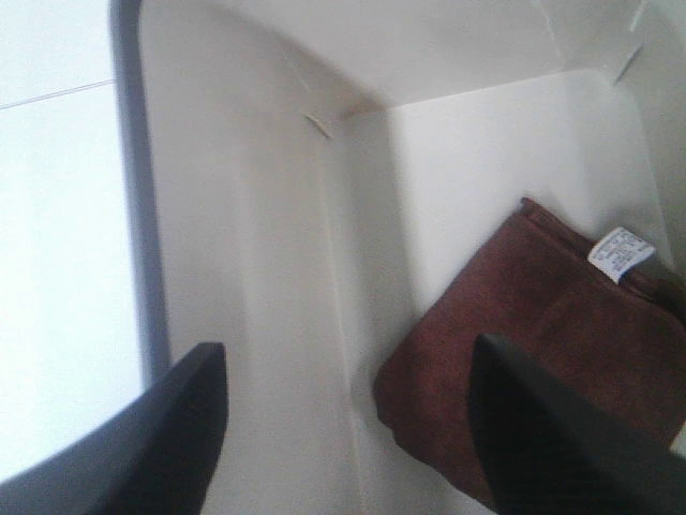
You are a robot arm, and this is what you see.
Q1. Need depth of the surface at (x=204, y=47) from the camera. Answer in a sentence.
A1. The range from the camera to the surface at (x=204, y=47) is 24.3 centimetres.

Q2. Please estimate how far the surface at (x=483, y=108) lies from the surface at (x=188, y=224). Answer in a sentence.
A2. Between the surface at (x=483, y=108) and the surface at (x=188, y=224), the distance is 24.1 centimetres.

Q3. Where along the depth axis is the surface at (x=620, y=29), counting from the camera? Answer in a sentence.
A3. The surface at (x=620, y=29) appears at a camera distance of 31.9 centimetres.

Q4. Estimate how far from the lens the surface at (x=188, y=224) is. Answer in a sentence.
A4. The distance from the camera to the surface at (x=188, y=224) comes out to 21.9 centimetres.

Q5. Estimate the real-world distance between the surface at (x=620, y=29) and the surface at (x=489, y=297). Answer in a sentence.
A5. Taking depth into account, the surface at (x=620, y=29) and the surface at (x=489, y=297) are 17.8 centimetres apart.

